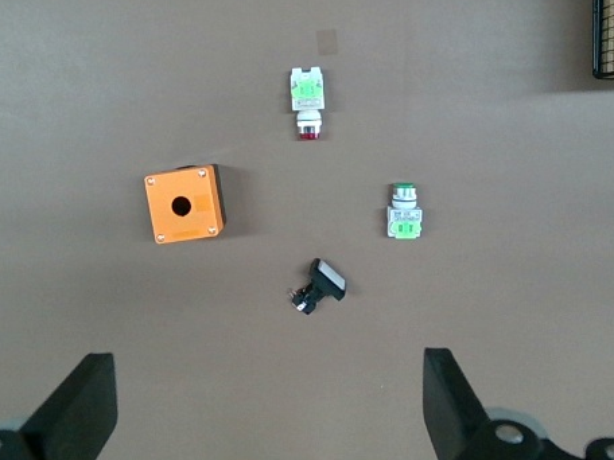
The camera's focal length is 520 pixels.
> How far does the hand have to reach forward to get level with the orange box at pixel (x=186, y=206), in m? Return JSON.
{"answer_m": 0.421}
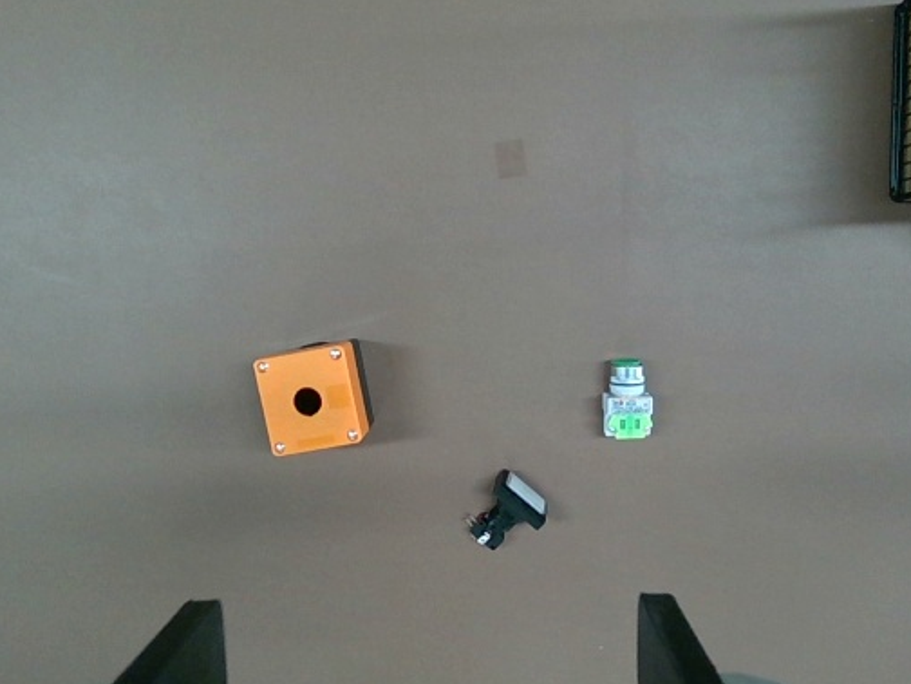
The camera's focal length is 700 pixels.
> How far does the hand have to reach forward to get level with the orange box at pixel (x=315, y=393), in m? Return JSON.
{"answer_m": 0.384}
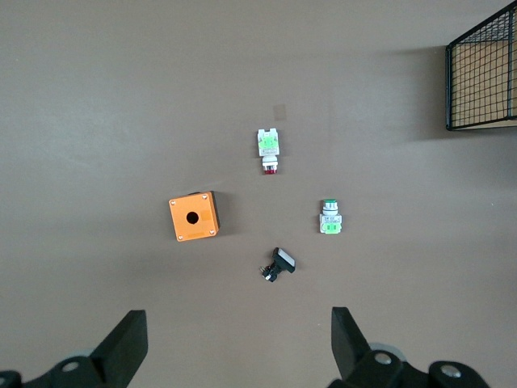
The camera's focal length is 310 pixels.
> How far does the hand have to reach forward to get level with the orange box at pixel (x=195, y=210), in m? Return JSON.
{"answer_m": 0.394}
